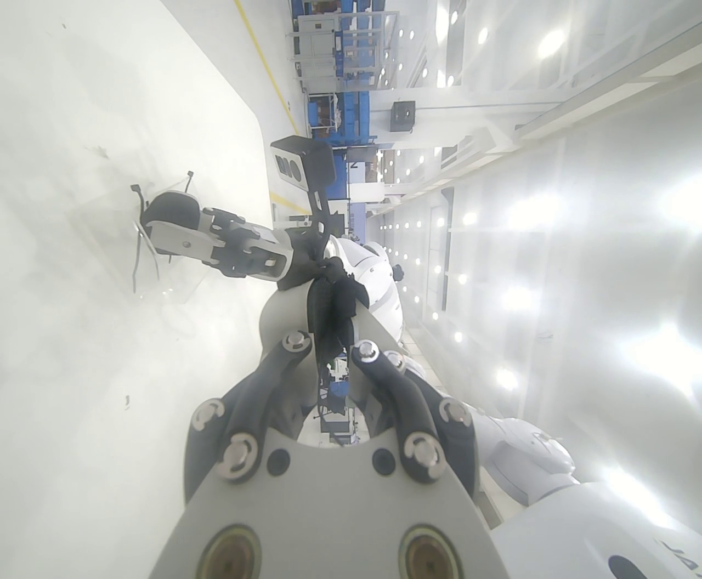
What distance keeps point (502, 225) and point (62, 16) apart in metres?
6.700

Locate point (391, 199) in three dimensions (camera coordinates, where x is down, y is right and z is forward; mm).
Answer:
(-2509, 1557, 6994)

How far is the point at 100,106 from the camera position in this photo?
20.2cm

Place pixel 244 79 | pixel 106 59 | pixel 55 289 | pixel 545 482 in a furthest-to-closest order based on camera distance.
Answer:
pixel 244 79 → pixel 545 482 → pixel 106 59 → pixel 55 289

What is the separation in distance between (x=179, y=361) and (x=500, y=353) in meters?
6.618

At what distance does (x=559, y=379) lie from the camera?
458.6cm

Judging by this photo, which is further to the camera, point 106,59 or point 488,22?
point 488,22

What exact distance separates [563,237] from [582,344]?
1.951 metres

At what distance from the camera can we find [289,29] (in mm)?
4012

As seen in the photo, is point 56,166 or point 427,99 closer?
point 56,166

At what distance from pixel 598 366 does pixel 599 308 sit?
982 mm

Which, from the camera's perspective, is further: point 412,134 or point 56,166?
point 412,134

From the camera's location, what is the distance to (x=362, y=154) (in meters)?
6.058

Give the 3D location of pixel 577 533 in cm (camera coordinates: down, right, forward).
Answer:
(30.2, 29.4, 29.9)

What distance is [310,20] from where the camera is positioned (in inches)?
164.21

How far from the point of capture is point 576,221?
14.453 feet

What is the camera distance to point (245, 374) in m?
0.459

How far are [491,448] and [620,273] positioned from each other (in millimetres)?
5501

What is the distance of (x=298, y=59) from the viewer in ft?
13.670

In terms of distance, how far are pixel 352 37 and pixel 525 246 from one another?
5256 mm

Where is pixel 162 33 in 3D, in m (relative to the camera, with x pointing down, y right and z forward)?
(-0.286, -0.197, 0.275)

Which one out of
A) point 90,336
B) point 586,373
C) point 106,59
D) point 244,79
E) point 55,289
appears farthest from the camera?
point 586,373

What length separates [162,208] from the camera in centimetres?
20.3
